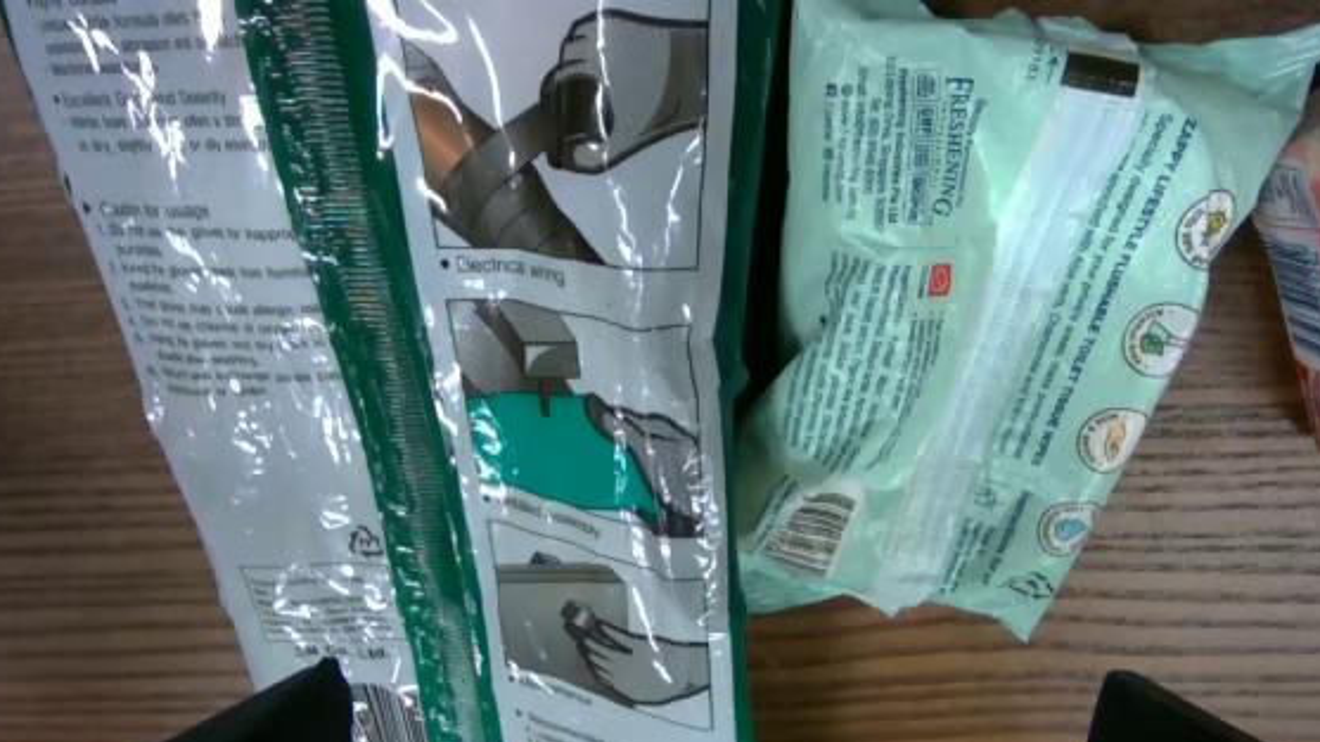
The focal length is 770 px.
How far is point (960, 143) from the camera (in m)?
0.11
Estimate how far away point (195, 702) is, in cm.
21.9
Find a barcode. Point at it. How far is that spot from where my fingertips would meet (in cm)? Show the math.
Where the fingertips would meet: at (718, 707), depth ≈ 9.5 cm
Barcode: at (809, 534), depth ≈ 14.8 cm
Ahead = object depth - fingertip depth = 14.8 - 9.5 = 5.3 cm
Right of the fingertips ≈ 1.7 cm
Down from the fingertips ≈ -1.4 cm
Distance = √(ahead² + right² + down²) = √(5.3² + 1.7² + (-1.4)²) = 5.7 cm
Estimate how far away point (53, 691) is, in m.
0.22
